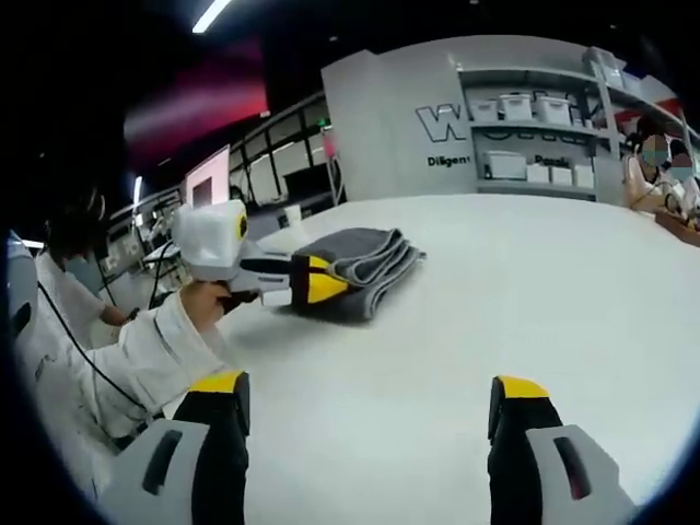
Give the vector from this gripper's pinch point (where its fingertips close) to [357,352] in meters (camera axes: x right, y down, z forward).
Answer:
(-0.017, 0.026, 0.100)

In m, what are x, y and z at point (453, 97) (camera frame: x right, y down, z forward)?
(1.020, -1.979, 1.933)

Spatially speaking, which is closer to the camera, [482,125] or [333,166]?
[482,125]

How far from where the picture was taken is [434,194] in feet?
8.521

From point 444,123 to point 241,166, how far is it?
180.42 inches

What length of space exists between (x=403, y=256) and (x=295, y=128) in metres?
4.289

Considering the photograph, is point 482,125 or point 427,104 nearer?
point 482,125

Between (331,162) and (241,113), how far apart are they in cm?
232.2

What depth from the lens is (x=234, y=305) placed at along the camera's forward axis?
247 millimetres

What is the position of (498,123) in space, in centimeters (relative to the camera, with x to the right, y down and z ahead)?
(114.6, -127.2, 142.3)

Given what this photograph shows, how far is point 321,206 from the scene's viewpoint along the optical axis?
2923mm

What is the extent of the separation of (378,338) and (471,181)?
265.6 cm

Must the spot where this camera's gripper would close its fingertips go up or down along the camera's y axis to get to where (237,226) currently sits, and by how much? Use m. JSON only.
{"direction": "up", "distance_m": 0.098}

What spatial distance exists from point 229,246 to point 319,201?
2.888 m

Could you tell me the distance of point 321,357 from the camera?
230 mm

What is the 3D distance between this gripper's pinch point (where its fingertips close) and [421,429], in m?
0.067

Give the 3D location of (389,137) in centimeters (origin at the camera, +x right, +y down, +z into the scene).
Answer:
(32.4, -164.0, 246.5)

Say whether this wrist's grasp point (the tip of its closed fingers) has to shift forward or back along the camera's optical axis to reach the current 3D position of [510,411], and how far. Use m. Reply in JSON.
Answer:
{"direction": "back", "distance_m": 0.063}

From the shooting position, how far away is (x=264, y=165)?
4240 mm

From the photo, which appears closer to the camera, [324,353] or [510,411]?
[510,411]

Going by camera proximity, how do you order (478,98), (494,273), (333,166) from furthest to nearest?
(333,166) > (478,98) > (494,273)

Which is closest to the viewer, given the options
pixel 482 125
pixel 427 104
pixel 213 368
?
pixel 213 368

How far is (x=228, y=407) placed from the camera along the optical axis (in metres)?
0.071

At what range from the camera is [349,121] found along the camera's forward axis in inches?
98.81

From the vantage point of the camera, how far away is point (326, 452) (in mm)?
131

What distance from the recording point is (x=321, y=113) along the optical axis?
316.1cm

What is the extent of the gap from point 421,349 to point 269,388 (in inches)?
6.12
